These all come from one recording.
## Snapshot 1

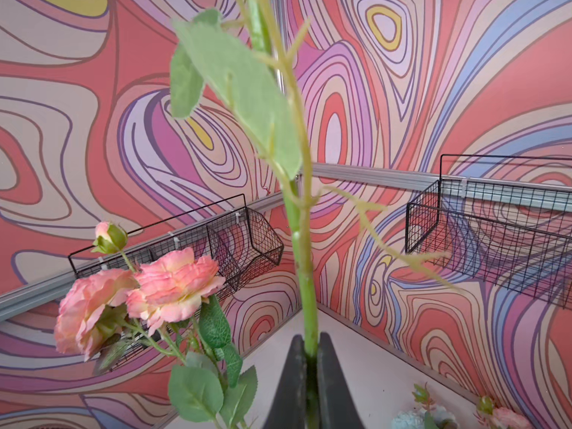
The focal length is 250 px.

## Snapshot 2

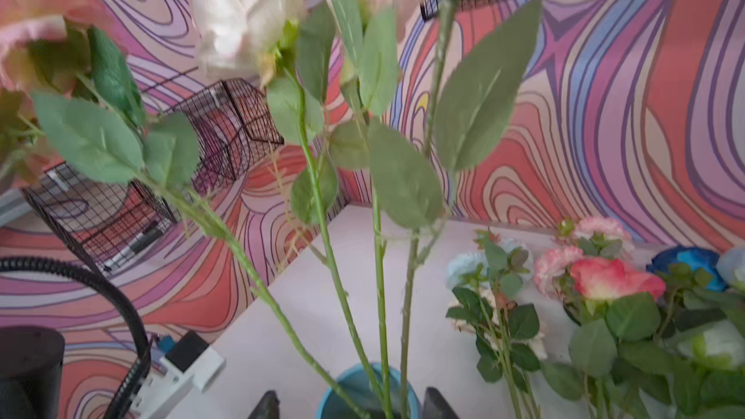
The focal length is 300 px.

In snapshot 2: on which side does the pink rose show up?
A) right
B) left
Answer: A)
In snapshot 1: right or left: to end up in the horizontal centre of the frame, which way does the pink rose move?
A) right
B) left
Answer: A)
